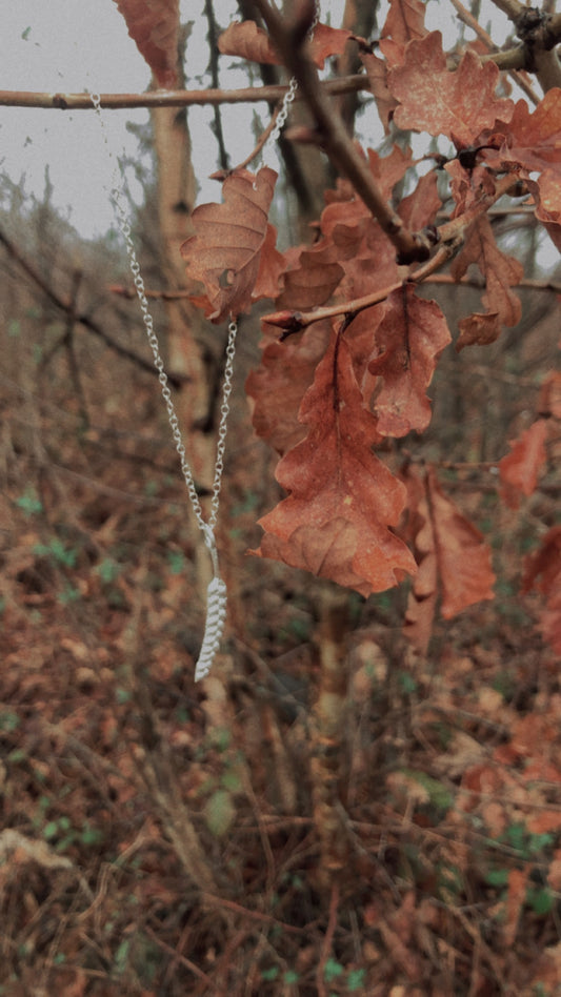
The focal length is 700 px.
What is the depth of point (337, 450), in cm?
20.2
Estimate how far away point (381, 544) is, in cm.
19.6
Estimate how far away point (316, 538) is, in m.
0.193
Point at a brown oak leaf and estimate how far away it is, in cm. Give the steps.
Pixel: (337, 489)
Endpoints: (333, 338), (347, 586)
Size in pixels = √((347 − 333)² + (586 − 338)²) = 248 px
Actual size ≈ 7.0 cm
Depth = focal length × actual size / size in pixels = 700 × 7.0 / 248 = 19.8 cm
